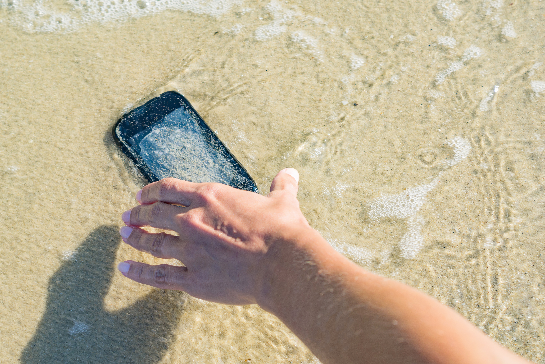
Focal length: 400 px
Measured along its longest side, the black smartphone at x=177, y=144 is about 13 centimeters.
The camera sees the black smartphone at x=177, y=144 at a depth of 34 centimeters.
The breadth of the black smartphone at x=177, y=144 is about 7 centimeters.
